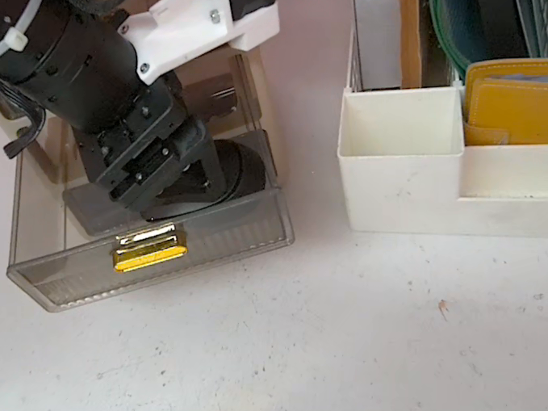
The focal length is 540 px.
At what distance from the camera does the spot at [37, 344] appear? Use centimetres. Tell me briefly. Approximately 46.6 centimetres.
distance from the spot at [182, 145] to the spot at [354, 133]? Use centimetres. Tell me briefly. The distance is about 21.2 centimetres.
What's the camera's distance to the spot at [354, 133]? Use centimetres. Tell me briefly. The spot at [354, 133] sits about 48.9 centimetres away.
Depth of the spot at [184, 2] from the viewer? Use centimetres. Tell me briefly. Estimated at 31.0 centimetres.
